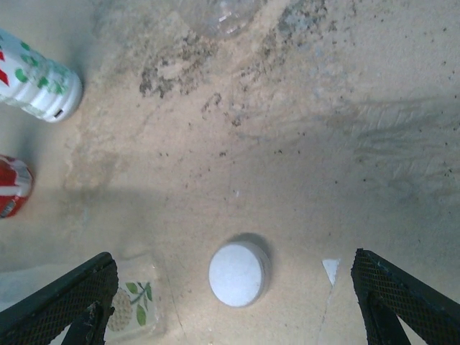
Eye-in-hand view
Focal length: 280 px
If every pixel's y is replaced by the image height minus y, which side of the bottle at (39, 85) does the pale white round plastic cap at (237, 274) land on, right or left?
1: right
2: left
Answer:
1
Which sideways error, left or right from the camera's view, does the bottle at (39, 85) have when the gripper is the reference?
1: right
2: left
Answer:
2
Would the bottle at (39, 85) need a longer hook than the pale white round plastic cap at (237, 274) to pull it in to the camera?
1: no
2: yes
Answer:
2
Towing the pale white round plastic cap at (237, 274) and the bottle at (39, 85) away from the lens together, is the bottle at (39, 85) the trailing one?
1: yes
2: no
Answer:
2
